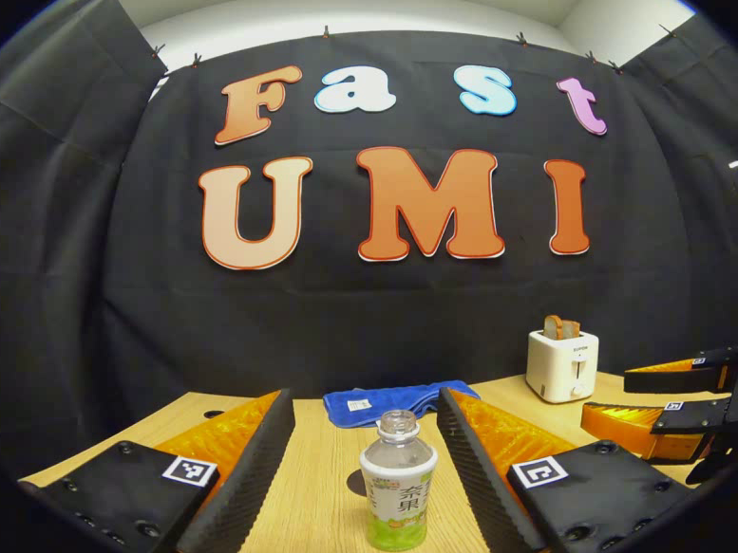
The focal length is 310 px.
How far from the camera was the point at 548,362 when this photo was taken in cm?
53.8

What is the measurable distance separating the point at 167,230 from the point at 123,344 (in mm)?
377

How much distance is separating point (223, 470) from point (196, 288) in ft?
2.240

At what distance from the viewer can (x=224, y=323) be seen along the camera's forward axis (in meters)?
0.650

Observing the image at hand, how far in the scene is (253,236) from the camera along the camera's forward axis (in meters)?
0.668

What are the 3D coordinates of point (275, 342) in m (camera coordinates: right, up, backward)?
(-0.212, -0.175, -0.658)

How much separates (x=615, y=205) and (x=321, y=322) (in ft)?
3.046

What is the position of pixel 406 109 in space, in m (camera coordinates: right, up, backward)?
(0.104, 0.518, -0.712)

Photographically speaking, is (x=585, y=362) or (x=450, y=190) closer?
(x=585, y=362)

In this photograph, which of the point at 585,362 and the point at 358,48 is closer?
the point at 585,362

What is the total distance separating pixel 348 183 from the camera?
67.5 cm

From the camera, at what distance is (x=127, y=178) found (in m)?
0.649

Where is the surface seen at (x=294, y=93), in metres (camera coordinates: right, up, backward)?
(-0.222, 0.623, -0.739)

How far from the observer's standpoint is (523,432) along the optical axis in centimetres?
9.6

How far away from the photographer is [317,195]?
671mm

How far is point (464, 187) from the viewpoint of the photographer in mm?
663

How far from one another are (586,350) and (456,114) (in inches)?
29.09

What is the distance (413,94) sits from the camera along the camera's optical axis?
721 mm

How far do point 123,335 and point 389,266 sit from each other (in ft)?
2.392

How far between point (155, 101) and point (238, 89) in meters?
0.373

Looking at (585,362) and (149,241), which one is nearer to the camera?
(585,362)
